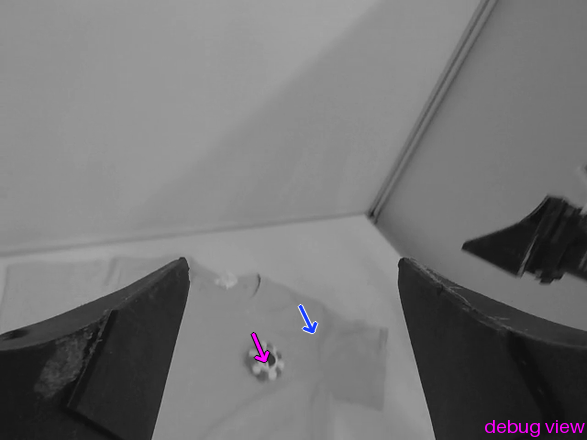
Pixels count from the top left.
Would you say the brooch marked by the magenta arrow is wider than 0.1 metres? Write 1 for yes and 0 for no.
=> 0
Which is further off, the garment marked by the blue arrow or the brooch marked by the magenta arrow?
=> garment
